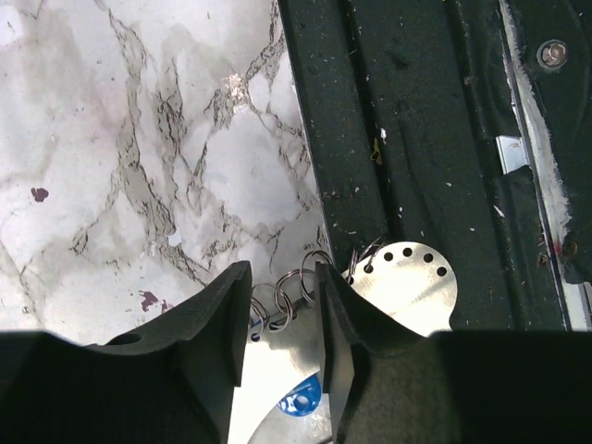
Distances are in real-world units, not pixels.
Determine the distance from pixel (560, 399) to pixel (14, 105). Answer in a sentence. In the real scene, pixel (560, 399) and pixel (14, 105) are separated by 240 millimeters, point to point.
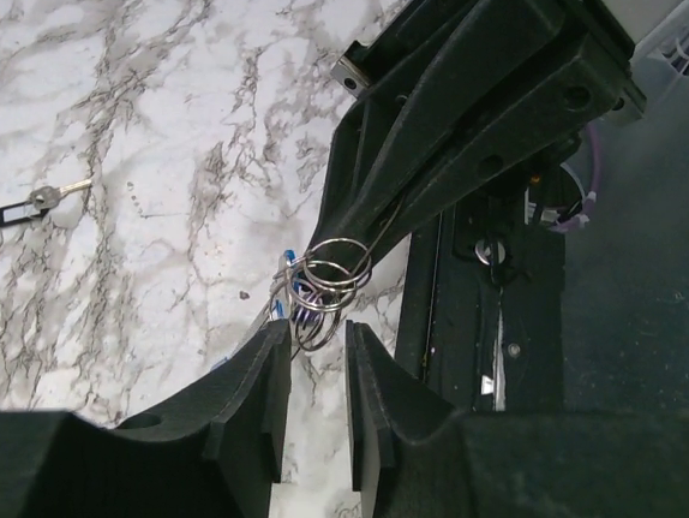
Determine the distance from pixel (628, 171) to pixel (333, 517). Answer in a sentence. In the real scene, pixel (628, 171) and pixel (333, 517) are separated by 481 millimeters, point to point.
